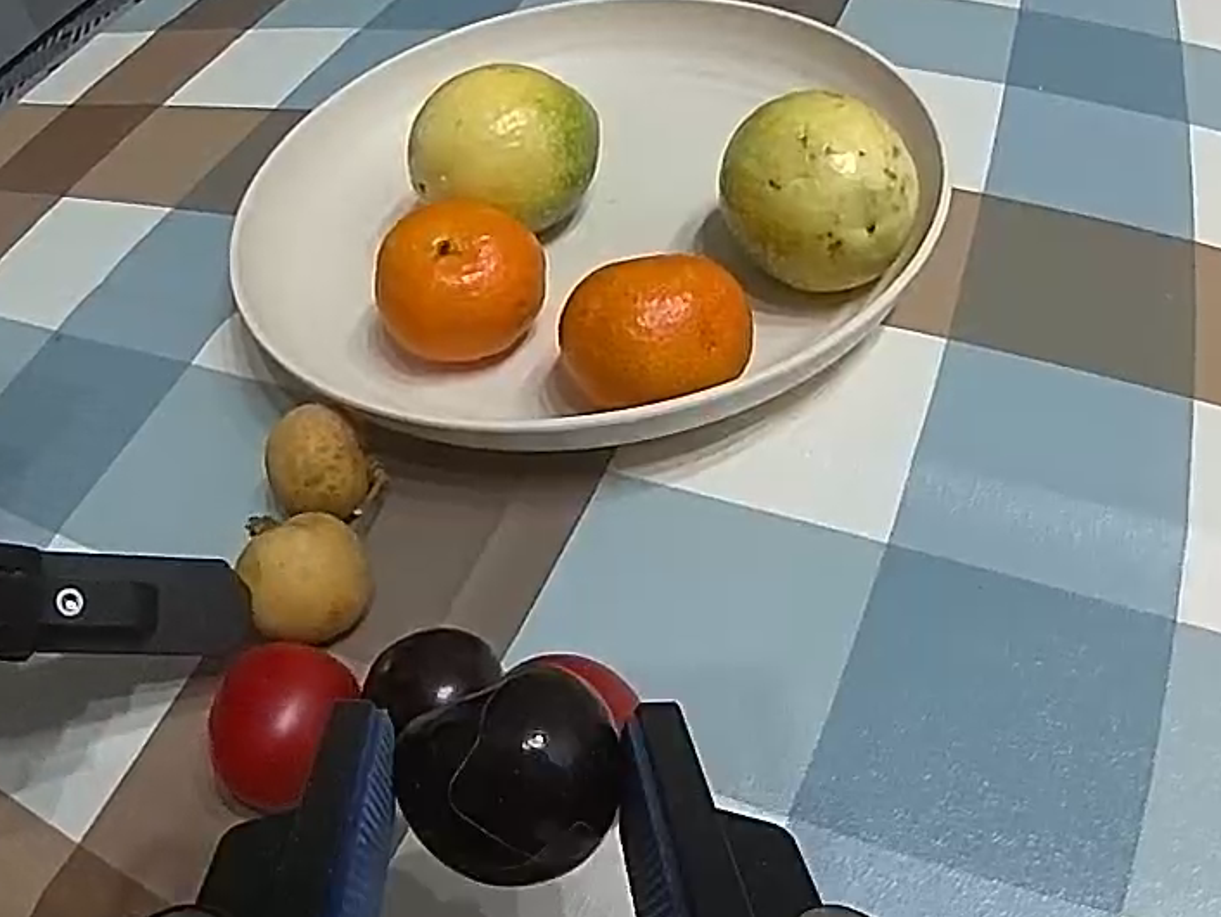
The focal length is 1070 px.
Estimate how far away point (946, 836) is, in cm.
17.1
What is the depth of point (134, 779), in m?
0.21
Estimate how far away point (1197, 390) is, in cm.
21.9
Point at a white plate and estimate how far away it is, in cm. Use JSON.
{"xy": [668, 73], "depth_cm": 33.1}
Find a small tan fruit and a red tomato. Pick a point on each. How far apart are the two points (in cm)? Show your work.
Small tan fruit: at (312, 589), depth: about 21.1 cm
Red tomato: at (274, 705), depth: about 18.8 cm
Offset in the image plane: about 1.9 cm
Depth offset = 21.1 - 18.8 = 2.3 cm
Total distance = sqrt(offset in the image plane^2 + depth offset^2) = sqrt(1.9^2 + 2.3^2) = 3.0 cm
